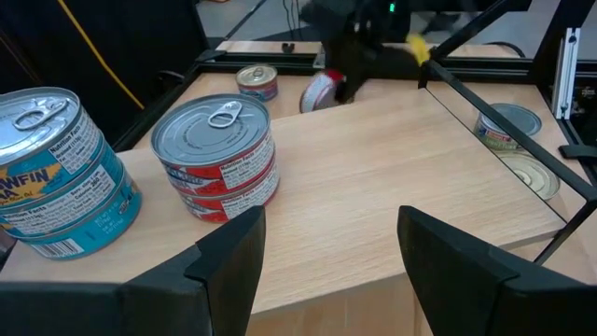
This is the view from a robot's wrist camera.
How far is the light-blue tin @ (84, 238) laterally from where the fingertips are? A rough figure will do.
Around 17 centimetres left.
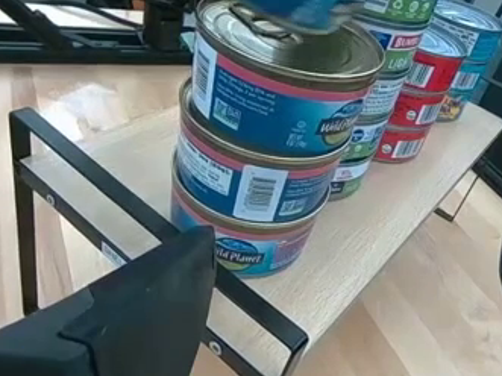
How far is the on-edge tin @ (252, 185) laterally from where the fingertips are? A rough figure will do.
Around 4 centimetres left.
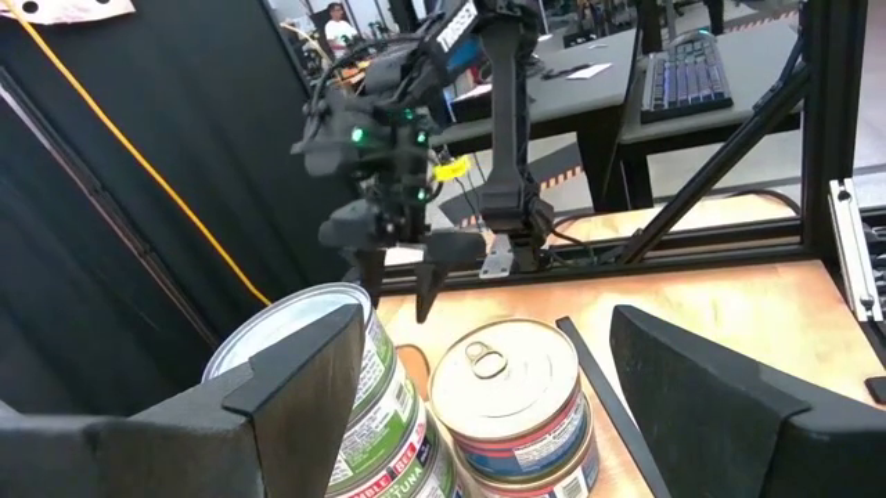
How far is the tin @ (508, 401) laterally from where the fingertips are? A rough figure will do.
Around 2 centimetres right.
